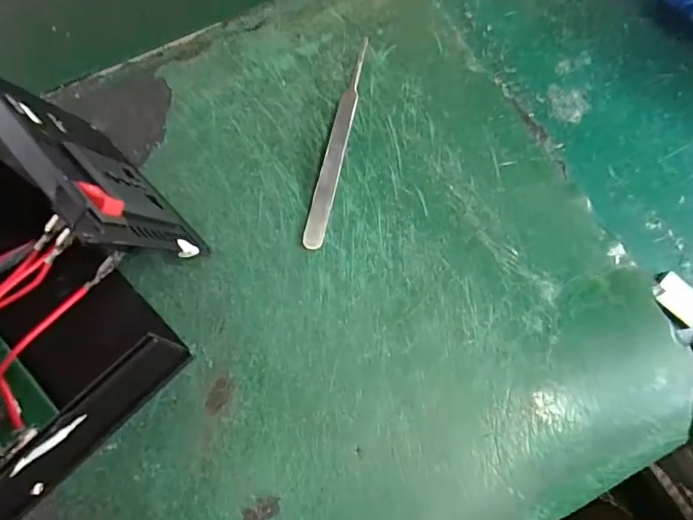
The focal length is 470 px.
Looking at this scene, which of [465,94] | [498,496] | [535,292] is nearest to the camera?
[498,496]

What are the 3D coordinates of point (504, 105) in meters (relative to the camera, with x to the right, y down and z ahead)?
(0.085, -0.083, 0.259)

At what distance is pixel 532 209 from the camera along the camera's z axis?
0.243 metres

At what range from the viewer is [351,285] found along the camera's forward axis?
22.6 cm

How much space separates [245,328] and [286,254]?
0.041 meters

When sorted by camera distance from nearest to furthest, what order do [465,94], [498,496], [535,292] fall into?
[498,496] → [535,292] → [465,94]

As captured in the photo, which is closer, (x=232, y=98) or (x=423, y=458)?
(x=423, y=458)

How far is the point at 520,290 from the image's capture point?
0.230 meters

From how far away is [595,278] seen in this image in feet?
0.768

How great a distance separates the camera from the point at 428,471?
0.204 m

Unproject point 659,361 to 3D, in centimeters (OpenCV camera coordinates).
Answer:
(13.9, 4.5, 21.9)

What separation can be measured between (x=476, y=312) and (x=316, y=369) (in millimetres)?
80

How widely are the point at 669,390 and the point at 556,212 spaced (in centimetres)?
9.3

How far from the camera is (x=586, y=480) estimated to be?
0.693 feet

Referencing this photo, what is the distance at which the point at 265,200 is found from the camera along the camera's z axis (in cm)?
23.5

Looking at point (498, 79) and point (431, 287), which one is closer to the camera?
point (431, 287)

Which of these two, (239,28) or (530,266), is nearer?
(530,266)

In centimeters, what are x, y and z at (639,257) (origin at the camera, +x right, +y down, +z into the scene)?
(14.3, -0.1, 24.1)

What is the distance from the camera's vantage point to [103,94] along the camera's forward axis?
0.245 meters

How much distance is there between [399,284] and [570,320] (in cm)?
8.0

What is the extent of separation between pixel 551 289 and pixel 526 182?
0.057 meters

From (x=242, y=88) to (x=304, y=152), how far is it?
0.166 ft

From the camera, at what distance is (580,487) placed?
210 mm
